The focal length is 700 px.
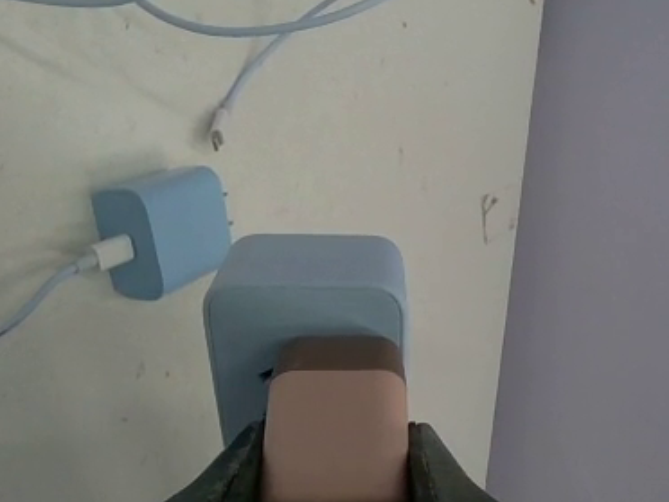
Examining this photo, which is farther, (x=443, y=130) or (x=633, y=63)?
(x=633, y=63)

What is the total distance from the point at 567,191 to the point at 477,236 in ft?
0.623

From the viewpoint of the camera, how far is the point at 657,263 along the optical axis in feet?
2.212

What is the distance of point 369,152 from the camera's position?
0.439 meters

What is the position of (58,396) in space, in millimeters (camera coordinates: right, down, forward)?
(-98, 52, 251)

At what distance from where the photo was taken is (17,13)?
0.239m

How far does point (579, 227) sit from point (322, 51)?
43.0 cm

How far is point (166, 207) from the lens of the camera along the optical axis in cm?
25.9

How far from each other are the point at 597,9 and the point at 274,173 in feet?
1.861

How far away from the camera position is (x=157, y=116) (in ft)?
0.954

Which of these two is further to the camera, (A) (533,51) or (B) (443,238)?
(A) (533,51)

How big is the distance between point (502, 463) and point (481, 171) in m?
0.306

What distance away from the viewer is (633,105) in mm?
725

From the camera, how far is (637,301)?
26.56 inches

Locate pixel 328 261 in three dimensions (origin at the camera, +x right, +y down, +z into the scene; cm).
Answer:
(-0.1, 0.3, 15.3)

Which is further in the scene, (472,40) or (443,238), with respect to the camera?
(472,40)

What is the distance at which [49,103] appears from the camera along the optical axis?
9.80 inches

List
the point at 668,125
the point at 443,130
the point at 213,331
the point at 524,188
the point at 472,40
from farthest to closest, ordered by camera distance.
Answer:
1. the point at 524,188
2. the point at 668,125
3. the point at 472,40
4. the point at 443,130
5. the point at 213,331

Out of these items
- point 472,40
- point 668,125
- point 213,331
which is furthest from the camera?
point 668,125

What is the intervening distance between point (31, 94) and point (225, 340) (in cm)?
14.2

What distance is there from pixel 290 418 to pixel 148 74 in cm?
20.0

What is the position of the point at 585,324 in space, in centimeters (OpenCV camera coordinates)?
(25.5, 7.5, 69.4)

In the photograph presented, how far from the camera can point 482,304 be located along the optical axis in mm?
623
